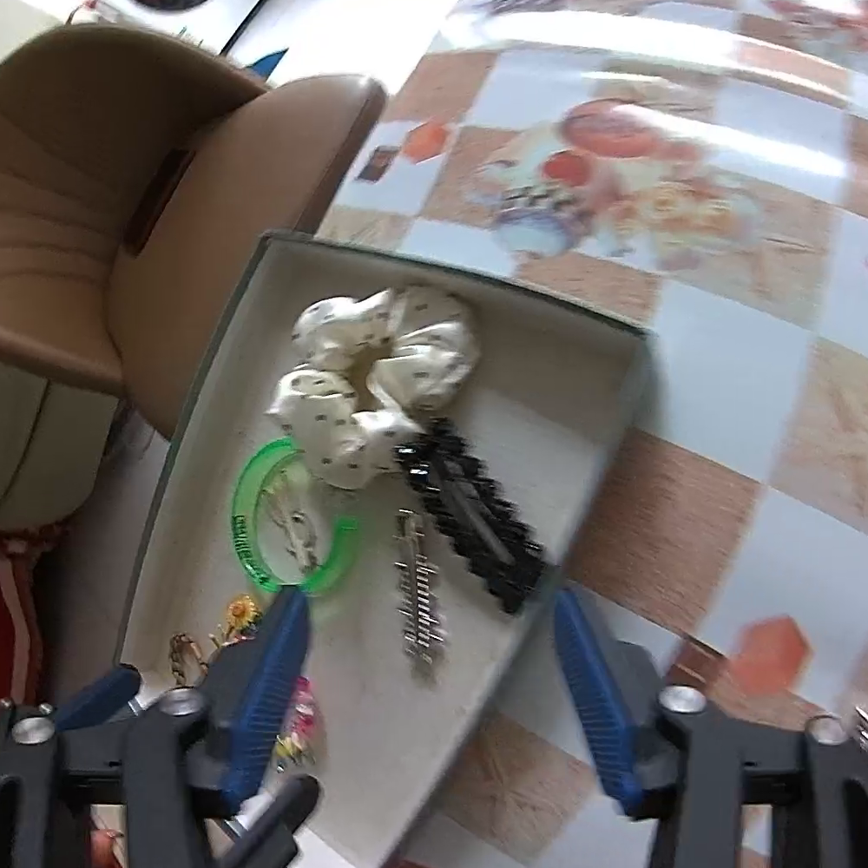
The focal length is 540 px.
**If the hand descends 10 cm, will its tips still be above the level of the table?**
no

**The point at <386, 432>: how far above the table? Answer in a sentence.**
Relative to the table, the height of the point at <386, 432> is 3.2 cm.

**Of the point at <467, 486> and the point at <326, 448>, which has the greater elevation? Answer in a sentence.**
Of the point at <467, 486> and the point at <326, 448>, the point at <326, 448> is higher.

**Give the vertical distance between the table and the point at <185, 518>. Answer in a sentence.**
The point at <185, 518> is 1.5 cm above the table.

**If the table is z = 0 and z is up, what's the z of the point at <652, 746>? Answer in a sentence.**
Relative to the table, the height of the point at <652, 746> is 12.2 cm.

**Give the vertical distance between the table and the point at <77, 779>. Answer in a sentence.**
Measured up from the table, the point at <77, 779> is at 17.1 cm.

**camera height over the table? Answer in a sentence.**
The lens's height over the table is 20.5 cm.

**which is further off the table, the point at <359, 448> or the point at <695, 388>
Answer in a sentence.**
Of the point at <359, 448> and the point at <695, 388>, the point at <359, 448> is higher.

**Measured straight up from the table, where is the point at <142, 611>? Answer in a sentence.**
Relative to the table, the height of the point at <142, 611> is 2.7 cm.

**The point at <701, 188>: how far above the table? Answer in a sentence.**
Measured up from the table, the point at <701, 188> is at 0.0 cm.

